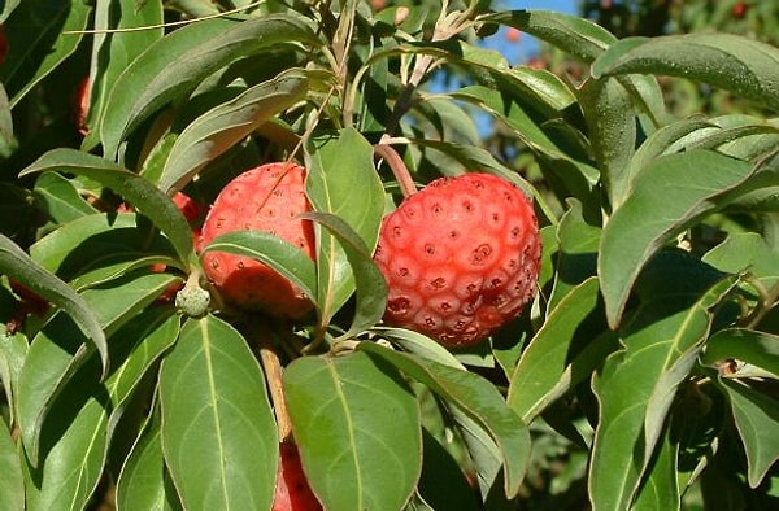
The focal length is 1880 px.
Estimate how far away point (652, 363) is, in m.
0.33
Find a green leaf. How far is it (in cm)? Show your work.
Pixel: (181, 69)
Edge pixels: (103, 118), (300, 17)
Size in pixels = √((300 − 103)² + (118 − 17)²) = 221 px
True size ≈ 4.2 cm
Distance from the camera = focal length × true size / size in pixels = 1880 × 4.2 / 221 = 35.7 cm
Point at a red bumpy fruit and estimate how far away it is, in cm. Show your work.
Pixel: (460, 258)
Edge pixels: (412, 328), (510, 184)
Size in pixels = √((510 − 412)² + (328 − 184)²) = 174 px
True size ≈ 3.3 cm
Distance from the camera = focal length × true size / size in pixels = 1880 × 3.3 / 174 = 35.7 cm
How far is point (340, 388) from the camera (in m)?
0.33
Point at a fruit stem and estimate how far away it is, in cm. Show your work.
Pixel: (275, 384)
Edge pixels: (264, 328), (287, 441)
Size in pixels = √((287 − 264)² + (441 − 328)²) = 115 px
True size ≈ 2.1 cm
Distance from the camera = focal length × true size / size in pixels = 1880 × 2.1 / 115 = 34.3 cm
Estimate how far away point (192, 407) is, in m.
0.33
